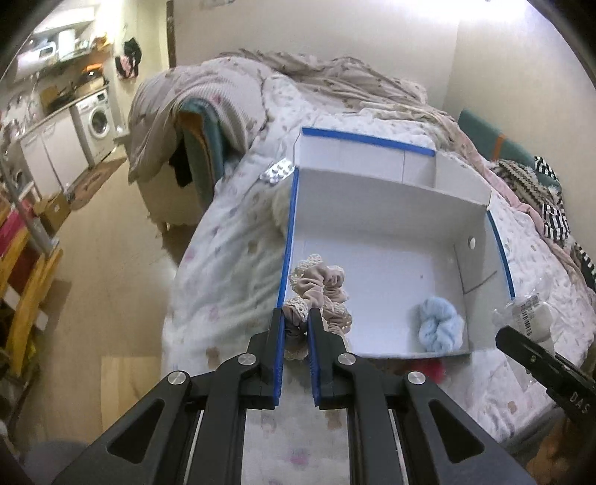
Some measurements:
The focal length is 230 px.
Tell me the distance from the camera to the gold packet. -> no gold packet in view
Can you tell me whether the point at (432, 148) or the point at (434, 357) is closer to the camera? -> the point at (434, 357)
